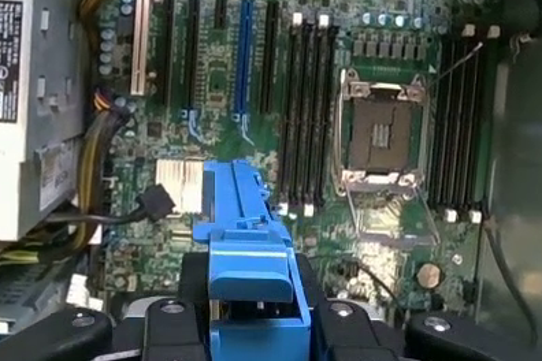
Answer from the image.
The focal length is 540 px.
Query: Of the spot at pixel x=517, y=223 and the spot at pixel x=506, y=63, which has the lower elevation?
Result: the spot at pixel x=506, y=63
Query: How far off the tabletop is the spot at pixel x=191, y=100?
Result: 0.7in
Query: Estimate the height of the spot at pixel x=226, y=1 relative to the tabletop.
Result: 0.6in
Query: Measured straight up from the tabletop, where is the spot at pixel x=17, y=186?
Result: 6.4in
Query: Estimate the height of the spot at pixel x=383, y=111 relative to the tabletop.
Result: 0.0in
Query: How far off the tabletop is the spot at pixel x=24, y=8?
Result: 6.4in
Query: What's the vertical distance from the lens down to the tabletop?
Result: 17.6in
